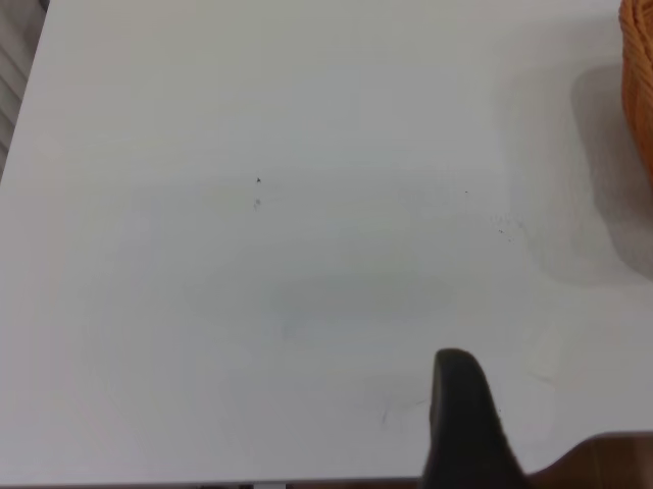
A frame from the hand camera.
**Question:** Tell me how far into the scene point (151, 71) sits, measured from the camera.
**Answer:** around 574 mm

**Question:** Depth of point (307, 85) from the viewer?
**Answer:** around 548 mm

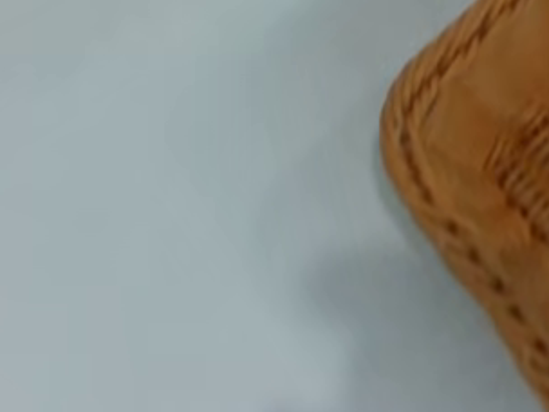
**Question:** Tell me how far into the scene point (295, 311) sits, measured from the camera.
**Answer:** around 430 mm

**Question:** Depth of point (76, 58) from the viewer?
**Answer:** around 459 mm

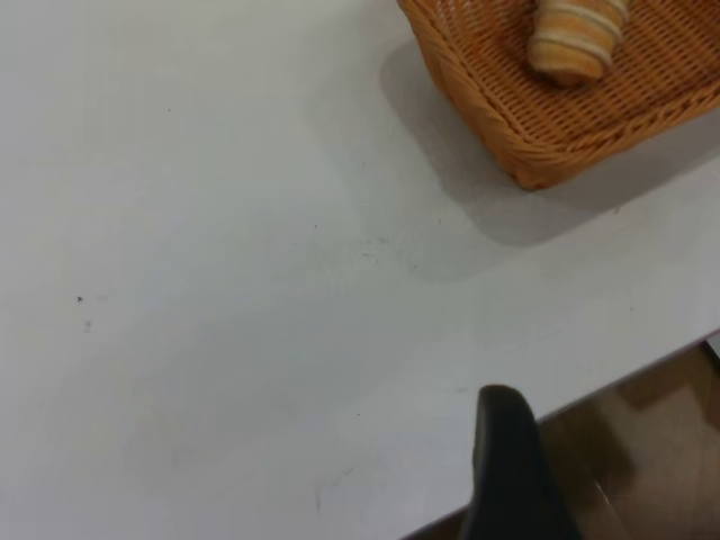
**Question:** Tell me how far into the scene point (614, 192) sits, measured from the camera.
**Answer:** around 481 mm

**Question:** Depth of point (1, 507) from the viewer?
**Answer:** around 387 mm

